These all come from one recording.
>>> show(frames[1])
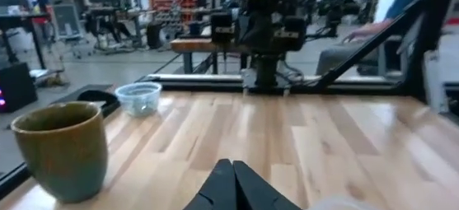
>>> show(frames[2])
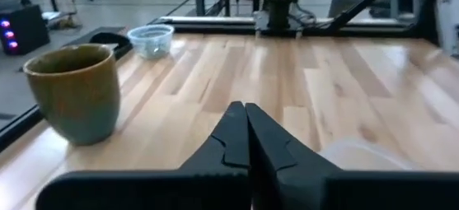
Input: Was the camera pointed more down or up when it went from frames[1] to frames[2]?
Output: Down
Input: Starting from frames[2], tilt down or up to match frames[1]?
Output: Up
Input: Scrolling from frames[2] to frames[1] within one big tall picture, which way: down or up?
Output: Up
